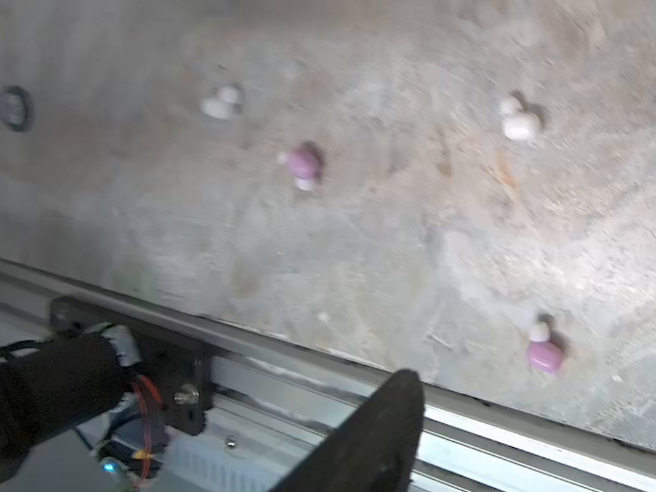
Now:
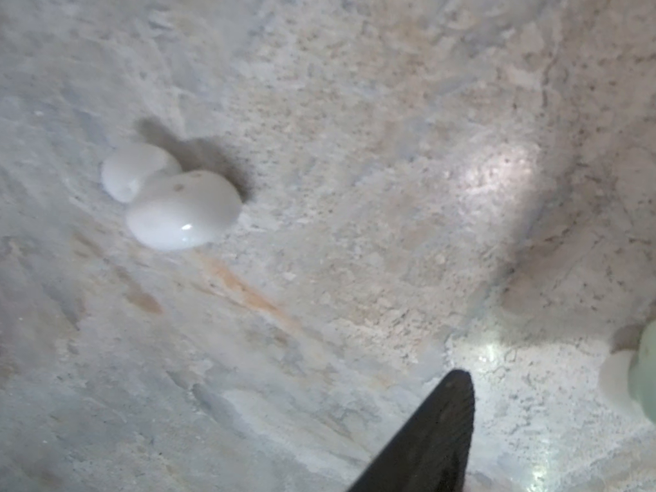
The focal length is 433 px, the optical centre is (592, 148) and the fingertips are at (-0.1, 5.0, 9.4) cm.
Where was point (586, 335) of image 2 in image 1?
out of view
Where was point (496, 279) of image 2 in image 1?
[629, 191]
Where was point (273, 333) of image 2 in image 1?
[504, 199]
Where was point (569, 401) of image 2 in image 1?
[636, 264]
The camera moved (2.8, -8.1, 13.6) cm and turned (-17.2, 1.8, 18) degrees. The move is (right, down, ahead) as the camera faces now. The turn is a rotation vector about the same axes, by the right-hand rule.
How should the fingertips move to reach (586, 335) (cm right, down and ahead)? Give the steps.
In image 1: out of view, so can't triangulate
Estimated depth: about 9.8 cm
Right of the camera: about -0.1 cm
Down from the camera: about 3.9 cm
Offset = (right, down, depth) - fingertips = (-0.1, 3.9, 9.8) - (-0.1, 5.0, 9.4) = (0.0, -1.1, 0.4) cm
Between the fingers? maybe
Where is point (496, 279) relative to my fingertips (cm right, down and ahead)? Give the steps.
In image 1: (629, 191)
Lens distortion: small
With the camera's turn undone = (629, 191) rotated by (17.2, -1.8, -18) degrees = (607, 50)
Shift in y = 50 - 279 = -229 px
Pixels from centre = 50 - 148 = -98 px
Depth = (focal length * move down - pixels from centre * move ahead) / shift = (433 * (-8.1) - (-98) * 13.6) / (-229) = (-3507.3 - (-1332.8)) / (-229) = -2174.5 / (-229) = 9.5 cm
Right of the camera: about -2.1 cm
Down from the camera: about 2.7 cm
Offset = (right, down, depth) - fingertips = (-2.1, 2.7, 9.5) - (-0.1, 5.0, 9.4) = (-2.0, -2.3, 0.1) cm
Between the fingers? no
